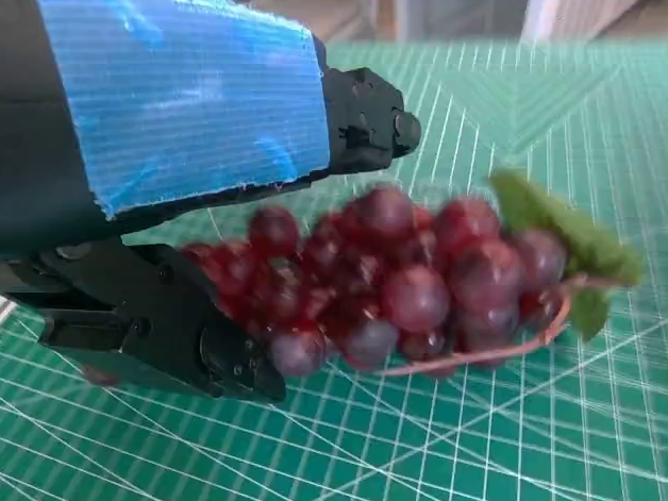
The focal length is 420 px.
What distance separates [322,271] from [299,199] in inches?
4.43

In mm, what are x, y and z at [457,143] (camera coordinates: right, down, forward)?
(74, -64, 248)

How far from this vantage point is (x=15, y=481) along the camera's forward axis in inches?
5.70

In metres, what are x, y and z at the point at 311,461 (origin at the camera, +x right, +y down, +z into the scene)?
(-0.008, 0.070, 0.136)

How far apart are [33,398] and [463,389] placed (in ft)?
0.555

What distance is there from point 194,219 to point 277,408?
0.124 m

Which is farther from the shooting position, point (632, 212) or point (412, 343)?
point (632, 212)

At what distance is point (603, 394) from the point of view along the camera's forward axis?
0.137 meters

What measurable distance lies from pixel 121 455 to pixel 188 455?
2.5 centimetres

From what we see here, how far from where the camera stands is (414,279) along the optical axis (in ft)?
0.376

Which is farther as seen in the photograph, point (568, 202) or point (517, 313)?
point (568, 202)

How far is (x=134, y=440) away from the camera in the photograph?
14.9cm

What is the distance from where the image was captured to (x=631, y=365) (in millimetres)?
142

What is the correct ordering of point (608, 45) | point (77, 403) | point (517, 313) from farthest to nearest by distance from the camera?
point (608, 45)
point (77, 403)
point (517, 313)

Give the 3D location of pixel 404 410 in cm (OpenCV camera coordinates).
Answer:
(2.5, 5.5, 14.4)

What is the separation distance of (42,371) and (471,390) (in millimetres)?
175

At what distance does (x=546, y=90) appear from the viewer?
27.5cm

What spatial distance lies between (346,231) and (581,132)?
0.618ft

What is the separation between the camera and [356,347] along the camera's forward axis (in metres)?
0.119

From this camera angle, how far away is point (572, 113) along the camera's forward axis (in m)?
0.253

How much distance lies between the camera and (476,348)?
0.400 ft

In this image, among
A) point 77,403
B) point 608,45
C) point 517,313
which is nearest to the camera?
point 517,313
